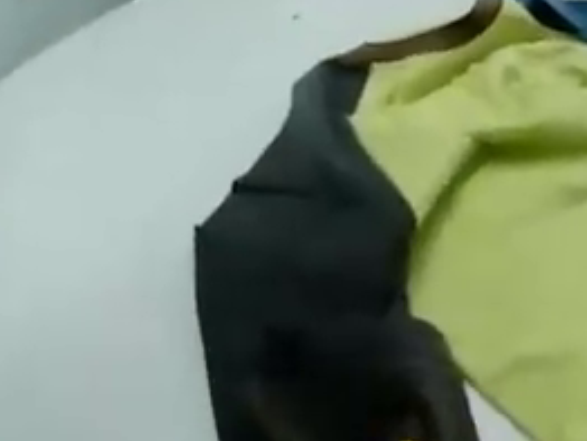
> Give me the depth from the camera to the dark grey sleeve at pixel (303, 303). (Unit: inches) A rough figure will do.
7
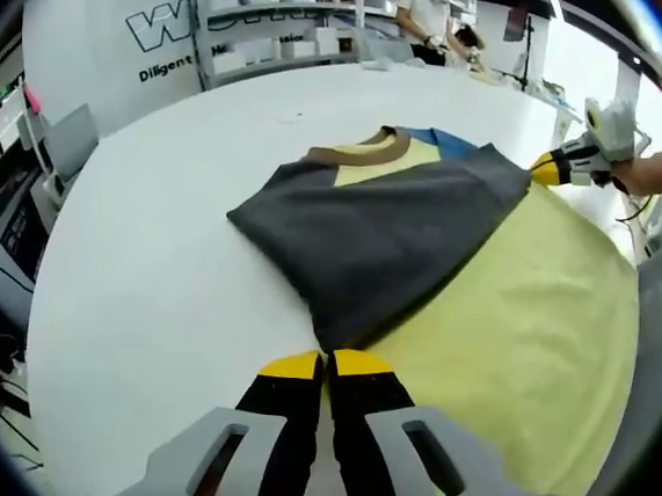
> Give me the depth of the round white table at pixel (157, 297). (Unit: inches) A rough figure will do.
6
